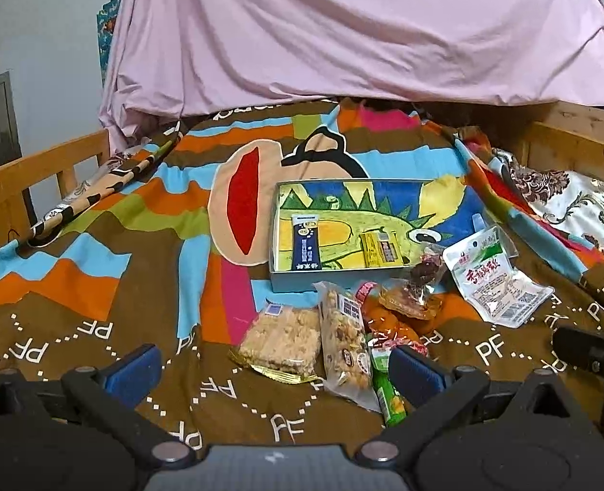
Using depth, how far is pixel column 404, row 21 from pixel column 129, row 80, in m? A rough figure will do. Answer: 0.72 m
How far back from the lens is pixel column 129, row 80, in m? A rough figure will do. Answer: 0.80 m
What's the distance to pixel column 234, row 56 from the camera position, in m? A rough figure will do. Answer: 0.84 m
